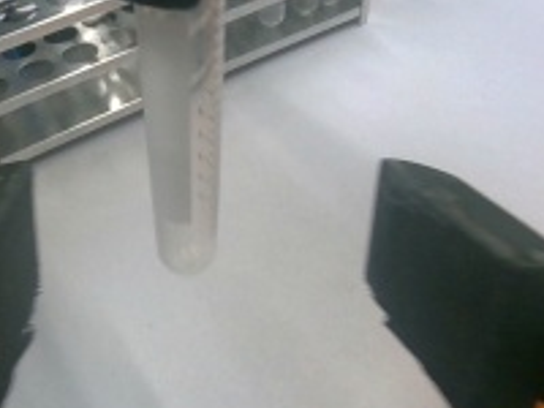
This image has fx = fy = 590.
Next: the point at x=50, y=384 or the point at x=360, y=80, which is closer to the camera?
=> Checking the point at x=50, y=384 against the point at x=360, y=80, the one with less depth is the point at x=50, y=384.
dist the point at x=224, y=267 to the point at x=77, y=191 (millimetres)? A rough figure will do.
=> The estimated distance from the point at x=77, y=191 to the point at x=224, y=267 is 86 millimetres.
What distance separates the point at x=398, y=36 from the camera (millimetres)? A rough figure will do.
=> The range from the camera to the point at x=398, y=36 is 366 millimetres.
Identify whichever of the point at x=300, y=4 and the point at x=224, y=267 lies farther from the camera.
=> From the camera's viewpoint, the farther of the point at x=300, y=4 and the point at x=224, y=267 is the point at x=300, y=4.
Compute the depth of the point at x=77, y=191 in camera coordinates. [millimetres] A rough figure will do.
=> From the lens, the point at x=77, y=191 is about 273 millimetres away.
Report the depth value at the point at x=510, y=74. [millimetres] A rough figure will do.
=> The z-distance from the camera to the point at x=510, y=74 is 339 millimetres.
